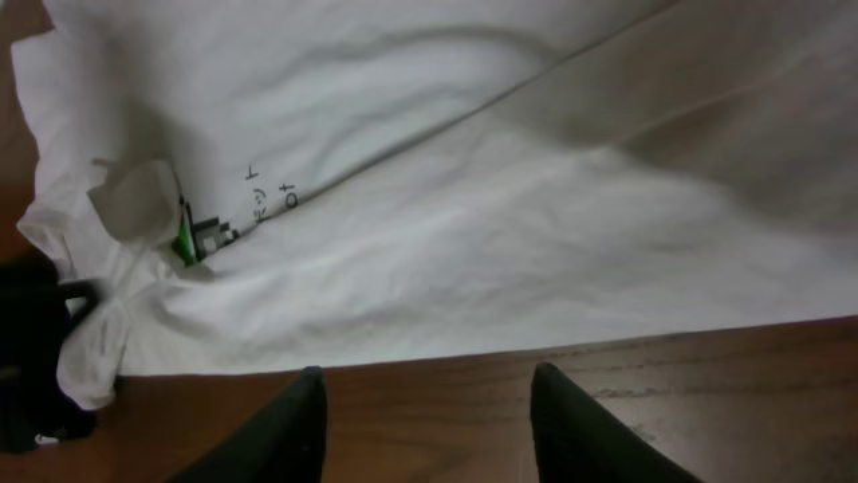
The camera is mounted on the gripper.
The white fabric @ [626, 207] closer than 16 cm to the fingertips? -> yes
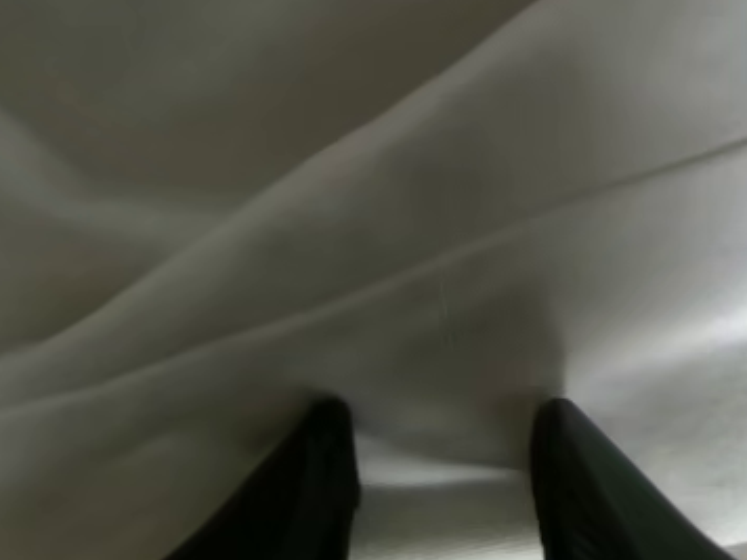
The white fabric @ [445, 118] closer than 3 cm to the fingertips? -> no
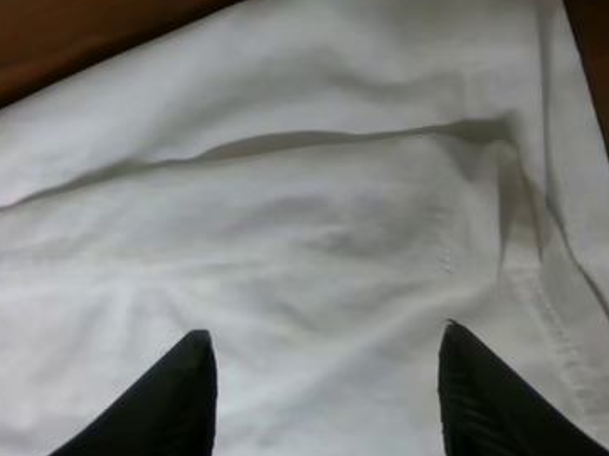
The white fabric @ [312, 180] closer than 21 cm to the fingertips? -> yes
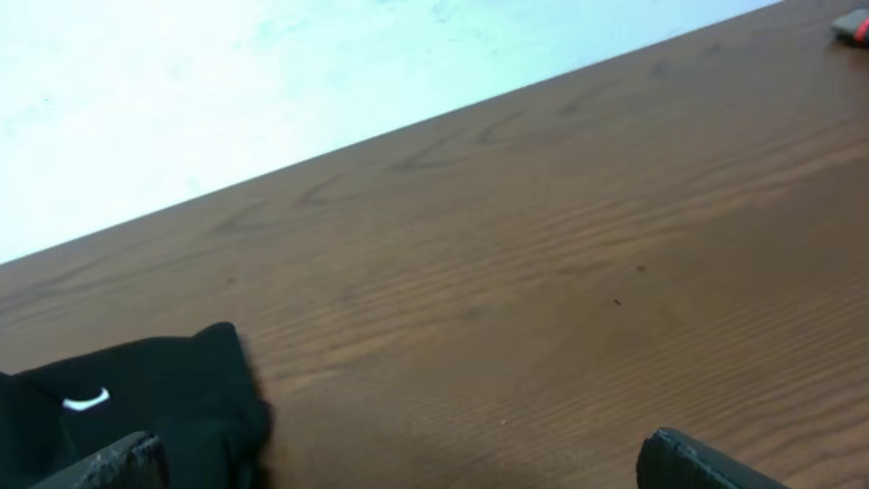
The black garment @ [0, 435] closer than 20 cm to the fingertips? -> no
